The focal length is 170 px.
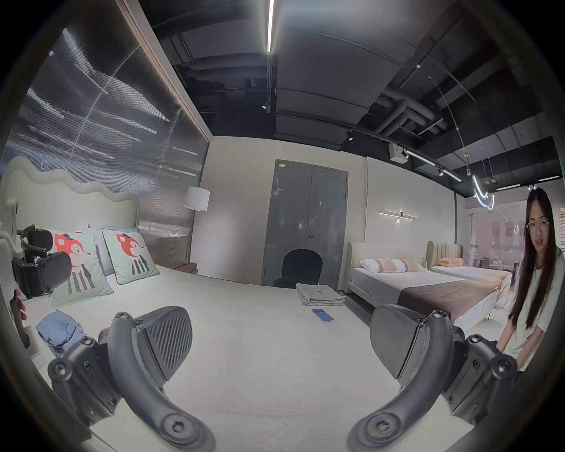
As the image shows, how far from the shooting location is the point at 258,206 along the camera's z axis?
114.79 inches

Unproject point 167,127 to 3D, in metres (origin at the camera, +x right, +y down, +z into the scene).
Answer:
(-1.472, -1.266, 1.557)

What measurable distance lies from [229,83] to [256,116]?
0.96 metres

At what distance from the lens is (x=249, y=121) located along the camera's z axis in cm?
300.0

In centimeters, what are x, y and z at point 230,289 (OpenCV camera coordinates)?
(-36.8, 44.7, 110.4)

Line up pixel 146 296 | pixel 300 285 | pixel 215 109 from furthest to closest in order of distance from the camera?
pixel 215 109 > pixel 300 285 > pixel 146 296

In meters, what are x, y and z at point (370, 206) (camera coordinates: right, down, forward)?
(1.767, -0.406, 3.048)

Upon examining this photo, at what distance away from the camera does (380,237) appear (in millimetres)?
3028

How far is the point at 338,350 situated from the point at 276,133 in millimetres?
3264

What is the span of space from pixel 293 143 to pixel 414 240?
11.290 feet

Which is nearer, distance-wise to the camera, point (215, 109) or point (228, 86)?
point (228, 86)

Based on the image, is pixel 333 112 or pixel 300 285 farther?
pixel 333 112

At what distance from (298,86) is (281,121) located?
88.6cm

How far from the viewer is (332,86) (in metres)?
1.51

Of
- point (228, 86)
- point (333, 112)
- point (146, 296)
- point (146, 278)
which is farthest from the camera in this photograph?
point (228, 86)

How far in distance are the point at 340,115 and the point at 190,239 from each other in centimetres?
323.6

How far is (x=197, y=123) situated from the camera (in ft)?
7.33

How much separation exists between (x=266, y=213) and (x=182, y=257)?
163.9cm

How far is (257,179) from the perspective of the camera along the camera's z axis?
2.94 m

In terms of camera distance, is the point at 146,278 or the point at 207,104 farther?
the point at 207,104

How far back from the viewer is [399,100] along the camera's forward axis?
1955 mm

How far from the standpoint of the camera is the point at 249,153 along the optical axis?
2.95 meters

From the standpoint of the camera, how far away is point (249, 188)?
292.0 centimetres
